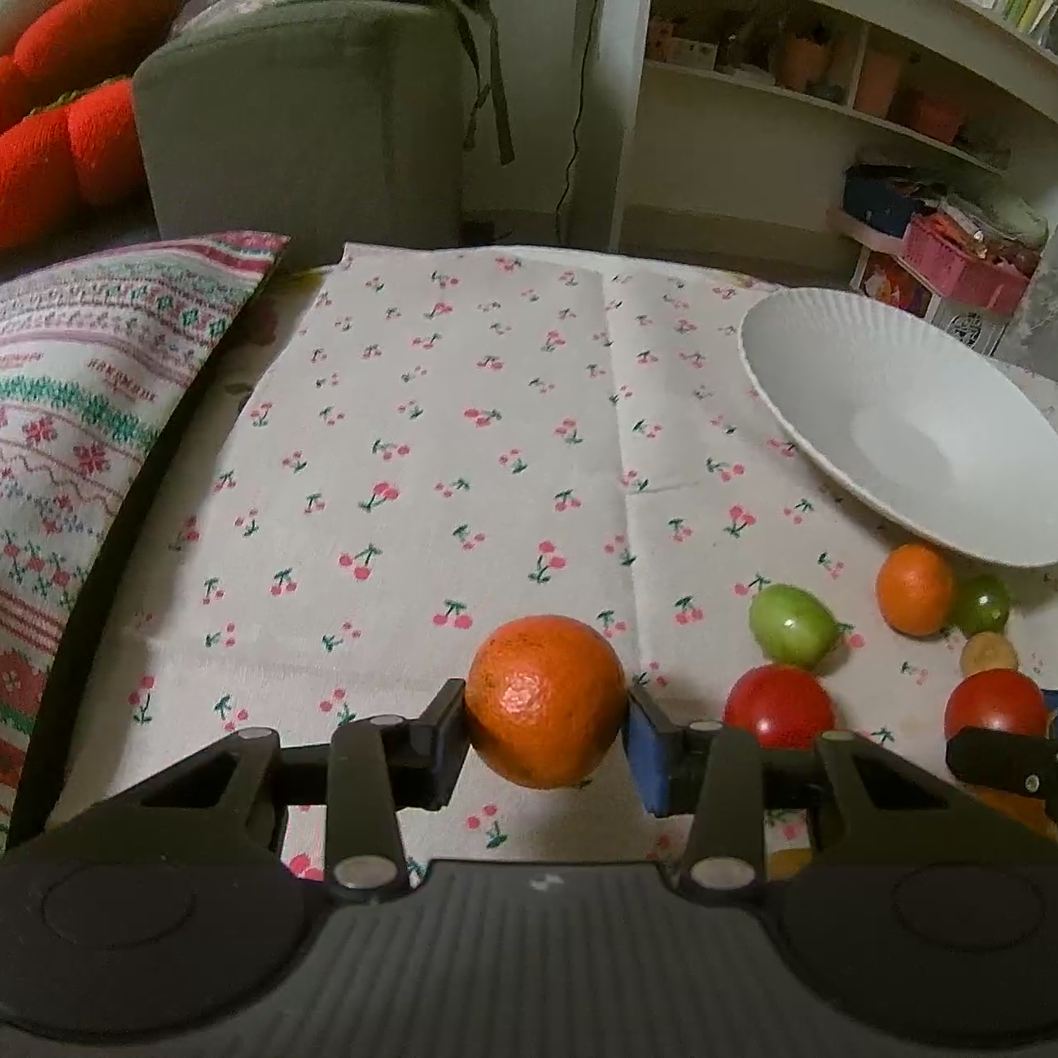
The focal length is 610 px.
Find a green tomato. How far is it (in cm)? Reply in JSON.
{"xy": [792, 626], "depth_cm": 19.4}
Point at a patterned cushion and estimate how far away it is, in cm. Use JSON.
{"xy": [50, 383], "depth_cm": 19.1}
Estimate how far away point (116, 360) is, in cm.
21.9
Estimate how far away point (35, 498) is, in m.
0.165
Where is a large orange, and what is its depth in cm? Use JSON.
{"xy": [548, 684], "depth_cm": 12.3}
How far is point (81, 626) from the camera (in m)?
0.176
